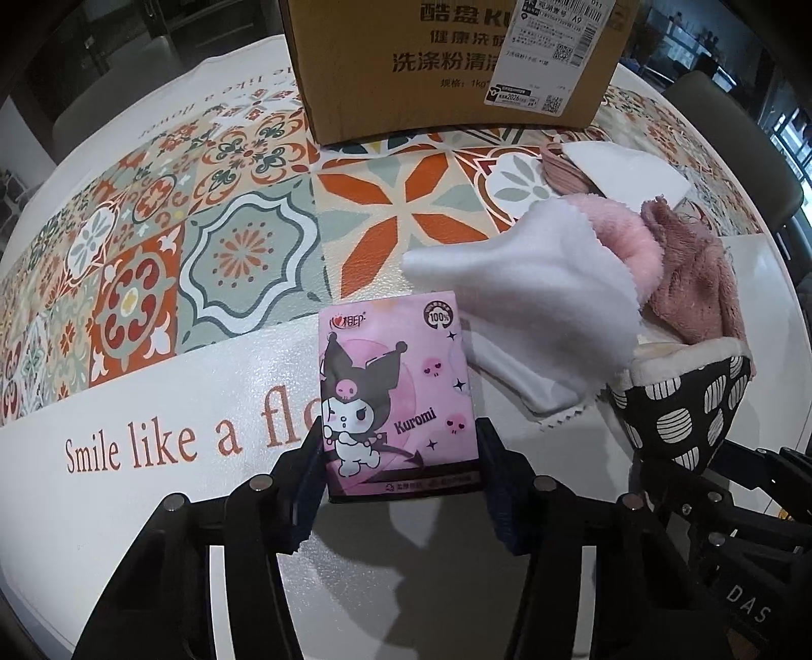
A gripper closing on the tissue pack @ x=399, y=401 needs an opening of about 5.0cm.
The tissue pack @ x=399, y=401 is at a depth of 10.1cm.
Looking through the camera, the white cloth @ x=533, y=285 is about 9.3cm away.
